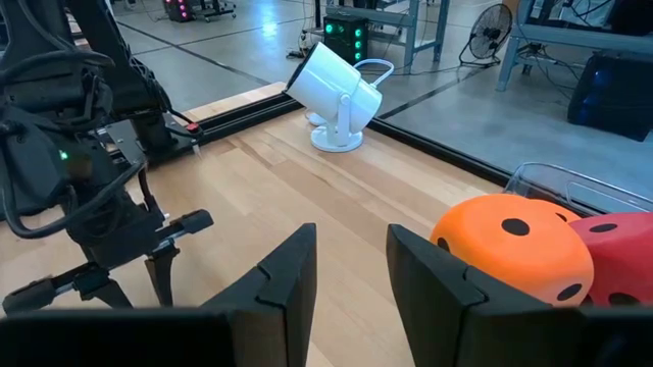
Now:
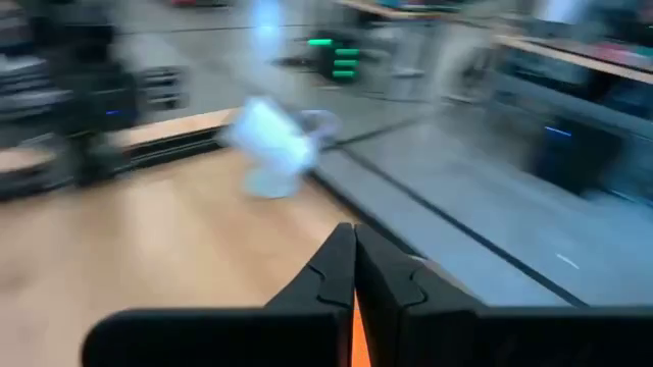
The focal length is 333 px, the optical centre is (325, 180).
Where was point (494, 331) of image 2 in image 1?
on the gripper
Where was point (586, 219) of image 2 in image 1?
[646, 161]
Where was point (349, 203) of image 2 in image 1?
[428, 143]
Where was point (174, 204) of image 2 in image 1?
[252, 168]
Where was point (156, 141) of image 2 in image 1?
[216, 117]
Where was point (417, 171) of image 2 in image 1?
[453, 138]
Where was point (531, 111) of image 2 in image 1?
[563, 60]
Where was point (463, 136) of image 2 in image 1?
[493, 97]
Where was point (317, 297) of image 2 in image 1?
on the gripper
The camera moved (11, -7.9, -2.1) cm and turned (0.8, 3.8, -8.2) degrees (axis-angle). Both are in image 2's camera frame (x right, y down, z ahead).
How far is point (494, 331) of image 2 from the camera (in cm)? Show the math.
In image 1: it moves with the camera, so can't triangulate
Estimated depth ≈ 3.7 cm
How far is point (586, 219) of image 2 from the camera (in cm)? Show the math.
In image 1: (646, 161)
Lens distortion: small
With the camera's turn undone = (646, 161) rotated by (-0.8, -3.8, 8.2) degrees = (605, 208)
Shift in x = 605 − 586 = 19 px
Pixels from centre = 605 − 325 = 280 px
Depth = (focal length × move right − pixels from centre × move ahead) ÷ shift = (333 × 11 − 280 × (-2.1)) ÷ 19 = (3663 − (-588)) ÷ 19 = 4251 ÷ 19 = 223.7 cm
